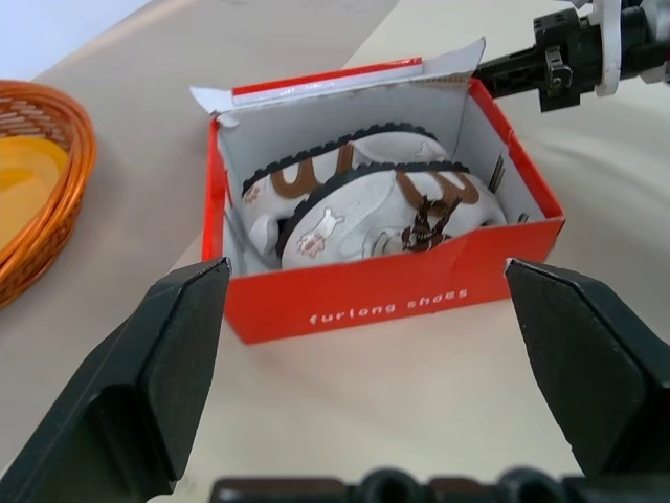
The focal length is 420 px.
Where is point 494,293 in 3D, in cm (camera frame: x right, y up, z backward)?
(10.9, -2.7, -27.8)

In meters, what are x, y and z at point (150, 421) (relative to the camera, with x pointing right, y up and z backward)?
(-0.027, -0.025, -0.062)

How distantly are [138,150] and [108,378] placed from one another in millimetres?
415

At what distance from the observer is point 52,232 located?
27.7 cm

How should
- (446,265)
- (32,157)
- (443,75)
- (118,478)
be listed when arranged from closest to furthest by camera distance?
(118,478), (446,265), (443,75), (32,157)

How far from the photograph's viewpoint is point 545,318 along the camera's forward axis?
86mm

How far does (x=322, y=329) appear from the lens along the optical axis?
28.2 cm

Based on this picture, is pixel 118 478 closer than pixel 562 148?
Yes

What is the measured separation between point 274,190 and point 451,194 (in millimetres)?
117

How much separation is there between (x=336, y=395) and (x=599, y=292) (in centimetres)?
20.5

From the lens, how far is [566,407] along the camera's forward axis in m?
0.078

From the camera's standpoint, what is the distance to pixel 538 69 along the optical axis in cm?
28.6

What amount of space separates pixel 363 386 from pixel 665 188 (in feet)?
0.956

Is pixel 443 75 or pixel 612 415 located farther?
pixel 443 75

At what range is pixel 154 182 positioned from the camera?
38.7 cm

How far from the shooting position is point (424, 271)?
0.796 feet

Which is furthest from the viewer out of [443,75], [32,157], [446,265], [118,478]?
[32,157]

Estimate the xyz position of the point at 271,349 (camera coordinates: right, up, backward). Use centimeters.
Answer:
(-4.1, -6.5, -28.0)

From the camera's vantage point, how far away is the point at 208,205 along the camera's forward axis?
254 mm

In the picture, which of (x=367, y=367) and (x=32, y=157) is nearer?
(x=367, y=367)

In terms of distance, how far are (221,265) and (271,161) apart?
24.4 cm

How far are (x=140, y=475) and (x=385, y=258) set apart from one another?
17.4cm

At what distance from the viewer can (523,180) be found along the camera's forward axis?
255 mm
